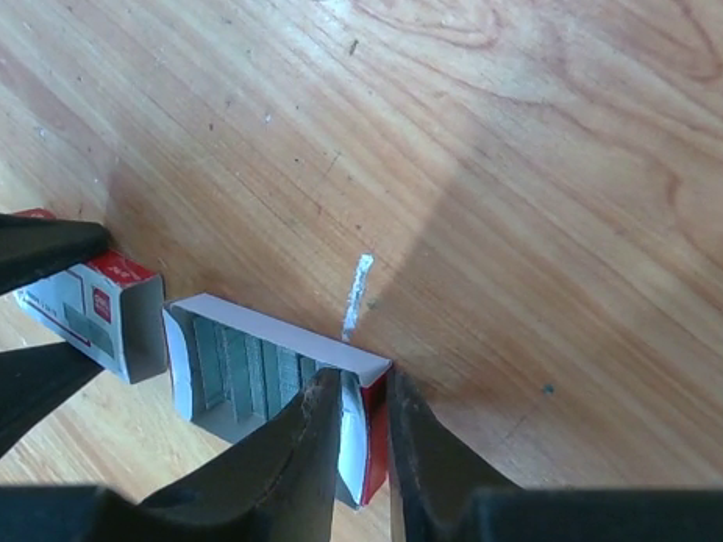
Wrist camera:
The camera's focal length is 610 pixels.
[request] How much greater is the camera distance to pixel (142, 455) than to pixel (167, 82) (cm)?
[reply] Around 7.7 cm
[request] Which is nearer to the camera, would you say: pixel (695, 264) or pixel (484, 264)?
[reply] Pixel (695, 264)
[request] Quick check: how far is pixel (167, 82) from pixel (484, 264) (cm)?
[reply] Around 10.0 cm
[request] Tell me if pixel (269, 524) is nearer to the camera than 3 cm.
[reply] No
